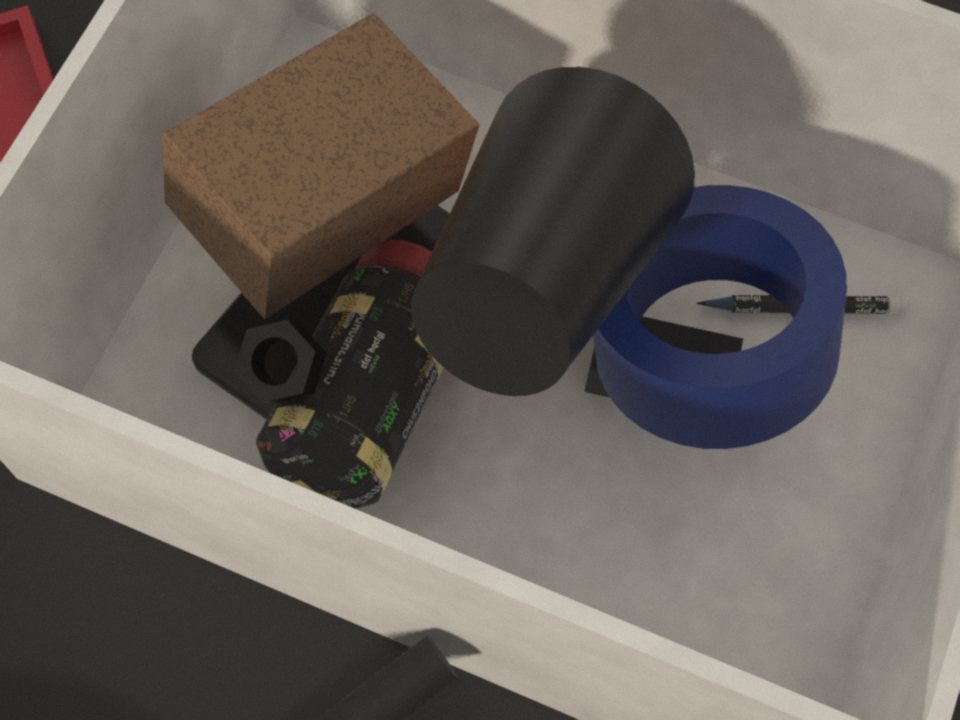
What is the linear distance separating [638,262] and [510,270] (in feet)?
0.238

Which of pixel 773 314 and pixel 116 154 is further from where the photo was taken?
pixel 773 314

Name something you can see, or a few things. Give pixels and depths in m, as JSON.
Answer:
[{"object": "jar", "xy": [358, 385], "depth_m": 0.621}]

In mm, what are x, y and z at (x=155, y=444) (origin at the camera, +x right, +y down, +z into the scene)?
(-116, 30, 511)

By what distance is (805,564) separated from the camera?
671 mm

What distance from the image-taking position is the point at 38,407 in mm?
529

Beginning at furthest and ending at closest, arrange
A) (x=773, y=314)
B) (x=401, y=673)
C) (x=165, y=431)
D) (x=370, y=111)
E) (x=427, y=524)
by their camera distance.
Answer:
(x=773, y=314)
(x=427, y=524)
(x=370, y=111)
(x=401, y=673)
(x=165, y=431)

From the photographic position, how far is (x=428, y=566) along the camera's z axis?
502mm

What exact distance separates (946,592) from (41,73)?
0.523m

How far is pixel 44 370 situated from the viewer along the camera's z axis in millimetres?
646

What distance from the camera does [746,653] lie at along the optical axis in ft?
2.145

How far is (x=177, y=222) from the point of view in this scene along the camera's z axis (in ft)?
2.401

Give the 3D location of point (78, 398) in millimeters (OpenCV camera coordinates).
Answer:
(-146, 14, 517)

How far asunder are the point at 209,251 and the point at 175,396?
0.087 m

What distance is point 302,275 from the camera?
631 mm

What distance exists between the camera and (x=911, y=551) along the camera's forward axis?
0.608 metres

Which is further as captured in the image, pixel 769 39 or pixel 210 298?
pixel 210 298

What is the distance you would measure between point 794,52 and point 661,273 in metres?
0.116
